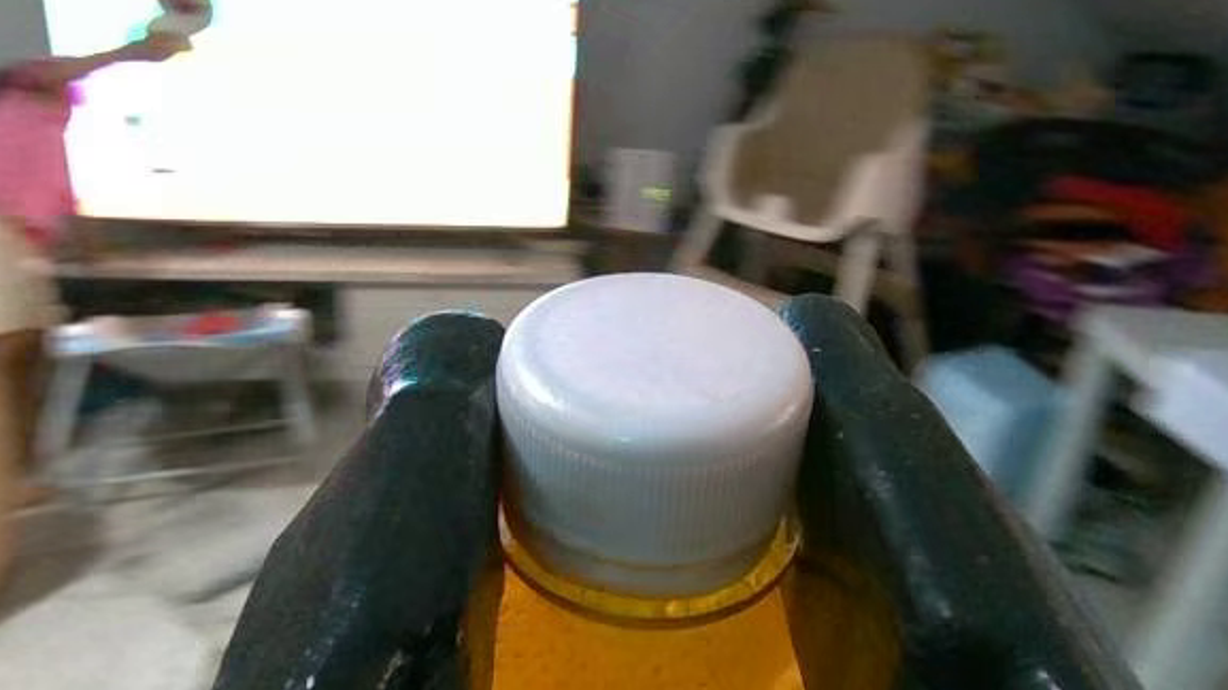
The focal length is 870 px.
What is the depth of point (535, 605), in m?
0.08
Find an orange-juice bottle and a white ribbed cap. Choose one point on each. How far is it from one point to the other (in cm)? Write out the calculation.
Orange-juice bottle: pixel (601, 593), depth ≈ 7.4 cm
White ribbed cap: pixel (652, 390), depth ≈ 7.0 cm
Gap across the image ≈ 1.8 cm
Depth gap = 7.4 - 7.0 = 0.4 cm
Straight-line distance = √(gap across the image² + depth gap²) = √(1.8² + 0.4²) = 1.8 cm
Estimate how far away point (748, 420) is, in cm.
6.8
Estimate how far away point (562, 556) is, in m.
0.07
